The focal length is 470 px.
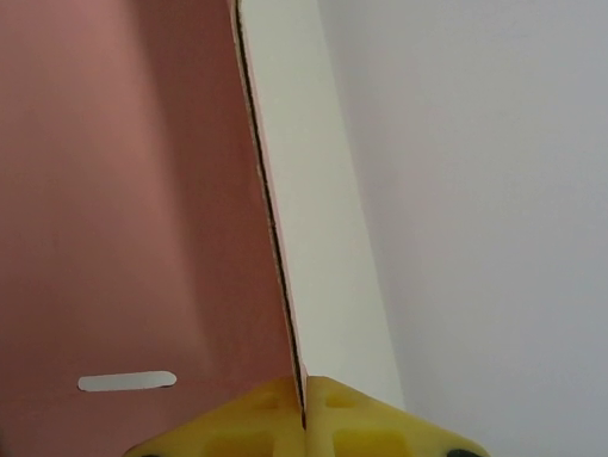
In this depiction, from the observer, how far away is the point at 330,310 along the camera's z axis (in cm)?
40.9

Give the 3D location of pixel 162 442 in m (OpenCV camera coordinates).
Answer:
(-0.021, 0.031, 0.068)

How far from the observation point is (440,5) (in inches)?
17.12

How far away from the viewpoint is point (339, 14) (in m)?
0.467

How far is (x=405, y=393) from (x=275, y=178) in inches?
16.31

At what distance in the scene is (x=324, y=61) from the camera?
0.452m

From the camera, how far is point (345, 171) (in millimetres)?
482

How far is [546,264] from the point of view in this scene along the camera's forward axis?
493 millimetres

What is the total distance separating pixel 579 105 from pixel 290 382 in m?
0.449

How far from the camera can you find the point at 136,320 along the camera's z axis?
0.163 meters

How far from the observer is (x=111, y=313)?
0.162 m

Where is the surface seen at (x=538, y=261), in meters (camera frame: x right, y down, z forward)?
(0.247, 0.035, 0.496)

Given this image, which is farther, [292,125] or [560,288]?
[560,288]

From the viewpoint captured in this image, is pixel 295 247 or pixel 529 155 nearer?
pixel 295 247

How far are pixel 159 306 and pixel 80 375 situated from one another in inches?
1.50

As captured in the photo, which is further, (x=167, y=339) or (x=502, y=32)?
(x=502, y=32)

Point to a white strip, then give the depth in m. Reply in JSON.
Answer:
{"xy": [321, 195], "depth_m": 0.415}

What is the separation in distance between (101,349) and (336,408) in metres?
0.116
